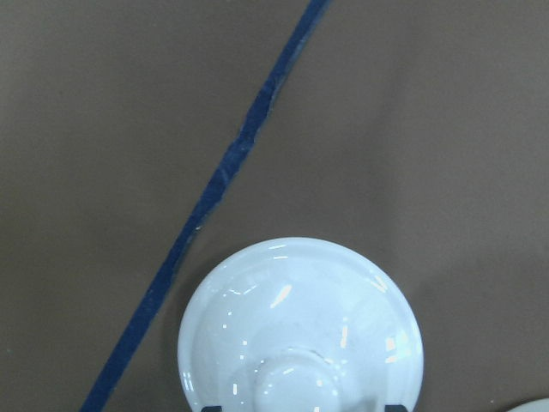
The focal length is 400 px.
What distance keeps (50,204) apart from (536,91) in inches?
9.12

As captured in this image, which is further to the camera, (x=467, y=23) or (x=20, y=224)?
(x=20, y=224)

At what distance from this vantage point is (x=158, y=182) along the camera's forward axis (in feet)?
0.62

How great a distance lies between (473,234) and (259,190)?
0.325 feet

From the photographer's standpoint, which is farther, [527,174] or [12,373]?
[12,373]

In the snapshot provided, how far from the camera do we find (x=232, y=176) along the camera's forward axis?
188mm

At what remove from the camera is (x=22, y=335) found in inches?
7.86

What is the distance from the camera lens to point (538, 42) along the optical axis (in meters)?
0.17

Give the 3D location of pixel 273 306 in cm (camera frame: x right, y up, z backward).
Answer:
(-0.1, -4.5, -18.3)

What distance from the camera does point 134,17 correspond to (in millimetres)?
187

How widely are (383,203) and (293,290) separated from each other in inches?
2.24

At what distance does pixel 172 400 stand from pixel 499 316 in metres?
0.16

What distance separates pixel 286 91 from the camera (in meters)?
0.18

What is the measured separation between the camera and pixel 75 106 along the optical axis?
19.2 cm

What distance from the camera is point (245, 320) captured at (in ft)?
0.60

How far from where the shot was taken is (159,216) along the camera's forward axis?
191 millimetres

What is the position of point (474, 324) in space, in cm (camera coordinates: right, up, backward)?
(9.2, -5.3, -18.2)

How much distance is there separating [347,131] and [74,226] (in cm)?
13.9

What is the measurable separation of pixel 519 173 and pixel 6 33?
25.0cm

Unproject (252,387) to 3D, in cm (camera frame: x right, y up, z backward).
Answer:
(-1.0, -8.0, -17.8)
